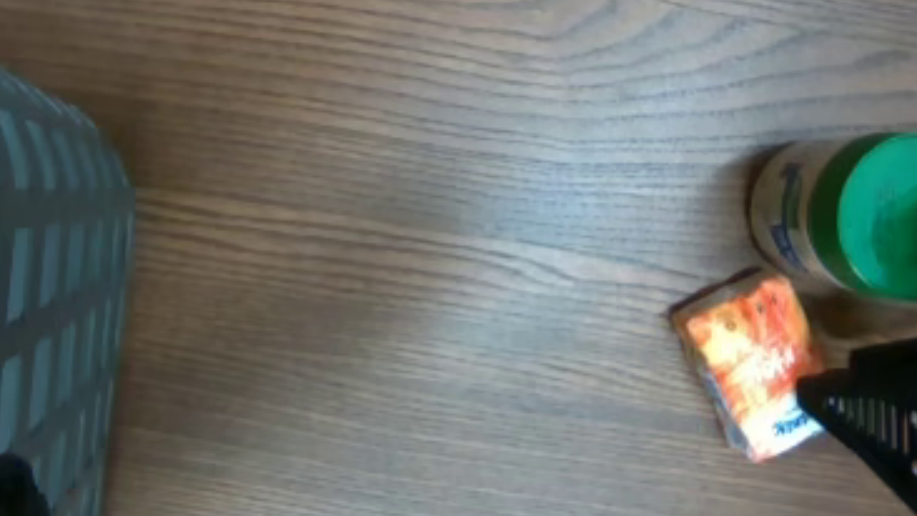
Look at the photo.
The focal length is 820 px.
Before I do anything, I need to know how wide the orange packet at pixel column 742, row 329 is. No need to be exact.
About 5 centimeters.
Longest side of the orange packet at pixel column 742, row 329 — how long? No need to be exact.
About 8 centimeters.
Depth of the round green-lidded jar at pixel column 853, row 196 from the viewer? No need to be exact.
About 31 centimeters.
